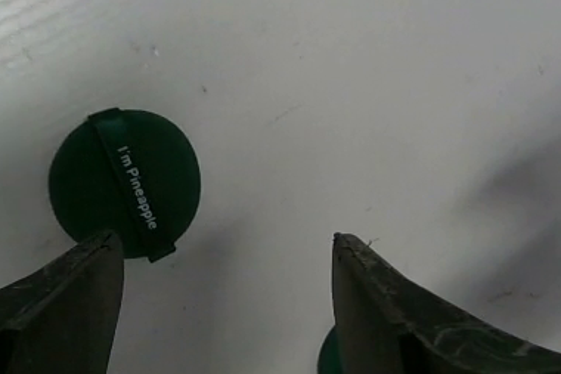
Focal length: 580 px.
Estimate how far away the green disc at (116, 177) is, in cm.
20.4
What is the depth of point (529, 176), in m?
0.29
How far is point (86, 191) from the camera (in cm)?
19.3
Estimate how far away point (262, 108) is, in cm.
22.2
